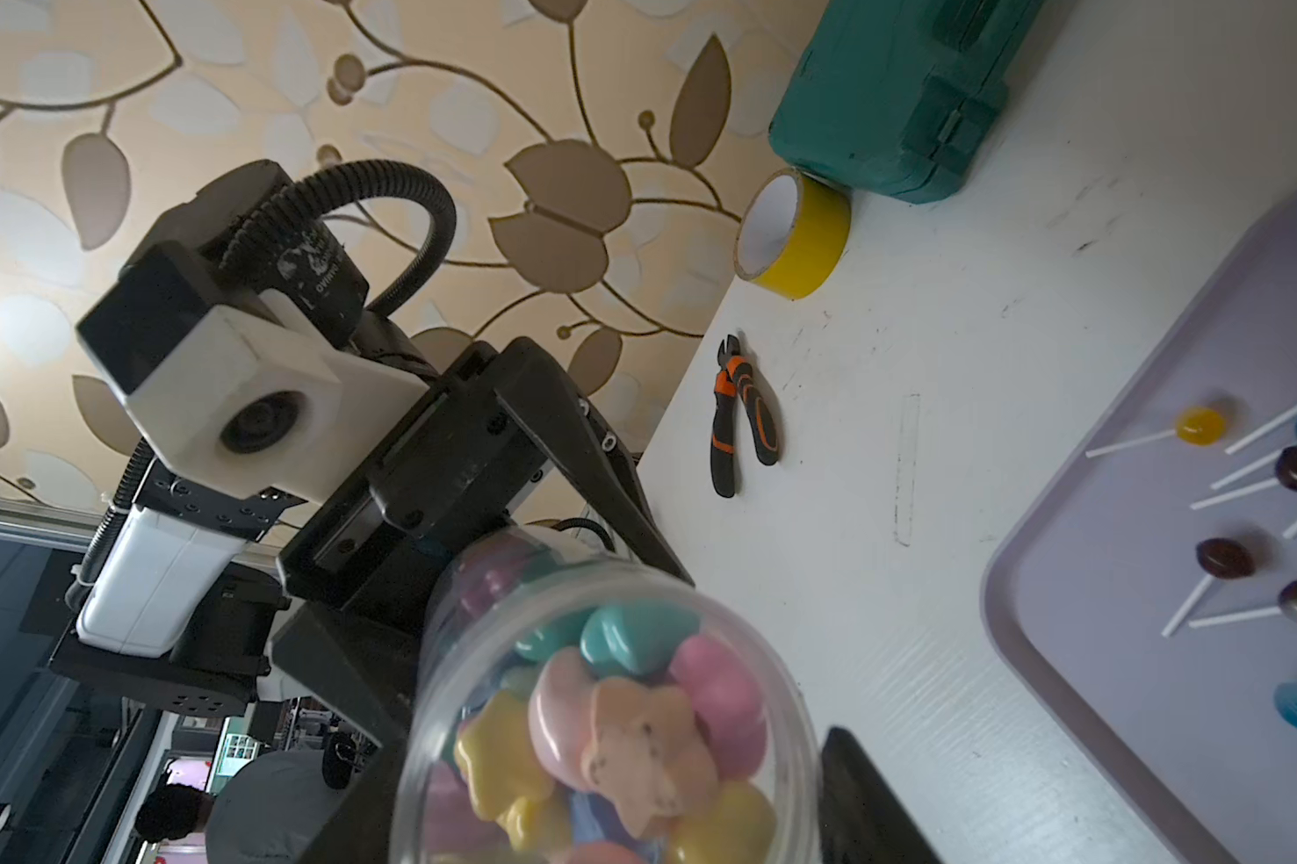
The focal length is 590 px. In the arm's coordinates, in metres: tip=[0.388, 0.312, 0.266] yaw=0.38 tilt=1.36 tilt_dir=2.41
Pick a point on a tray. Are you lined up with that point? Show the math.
Tray: pixel (1162, 704)
Going straight down, the gripper lands at: (597, 776)
Error right in the image ~ -0.026 m (measured parallel to the ground, though from here the point appears right of the landing spot)
Error up in the image ~ 0.040 m
Image right, in the arm's axes = (cos(yaw), sin(yaw)) = (cos(0.38), sin(0.38)) = (0.929, 0.371)
Image up, in the arm's axes = (-sin(yaw), cos(yaw)) = (-0.371, 0.929)
Move = error right * image right + error up * image up = -0.026 * (0.929, 0.371) + 0.040 * (-0.371, 0.929) = (-0.039, 0.028) m
New position = tip + move = (0.388, 0.312) + (-0.039, 0.028) = (0.349, 0.340) m
Distance to move = sqrt((-0.039)**2 + 0.028**2) = 0.048 m
Lined up (within 0.02 m)? 0.048 >= 0.02, so no
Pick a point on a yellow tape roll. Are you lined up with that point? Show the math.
Yellow tape roll: pixel (793, 236)
Going straight down, the gripper lands at: (597, 776)
Error right in the image ~ -0.100 m (measured parallel to the ground, though from here the point appears right of the landing spot)
Error up in the image ~ 0.365 m
Image right, in the arm's axes = (cos(yaw), sin(yaw)) = (cos(0.38), sin(0.38)) = (0.929, 0.371)
Image up, in the arm's axes = (-sin(yaw), cos(yaw)) = (-0.371, 0.929)
Move = error right * image right + error up * image up = -0.100 * (0.929, 0.371) + 0.365 * (-0.371, 0.929) = (-0.228, 0.302) m
New position = tip + move = (0.388, 0.312) + (-0.228, 0.302) = (0.160, 0.614) m
Distance to move = sqrt((-0.228)**2 + 0.302**2) = 0.378 m
Lined up (within 0.02 m)? 0.378 >= 0.02, so no
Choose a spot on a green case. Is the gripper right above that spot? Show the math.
Green case: pixel (892, 101)
Going straight down, the gripper lands at: (597, 776)
Error right in the image ~ 0.003 m
Error up in the image ~ 0.358 m
Image right, in the arm's axes = (cos(yaw), sin(yaw)) = (cos(0.38), sin(0.38)) = (0.929, 0.371)
Image up, in the arm's axes = (-sin(yaw), cos(yaw)) = (-0.371, 0.929)
Move = error right * image right + error up * image up = 0.003 * (0.929, 0.371) + 0.358 * (-0.371, 0.929) = (-0.130, 0.334) m
New position = tip + move = (0.388, 0.312) + (-0.130, 0.334) = (0.258, 0.646) m
Distance to move = sqrt((-0.130)**2 + 0.334**2) = 0.358 m
Lined up (within 0.02 m)? 0.358 >= 0.02, so no
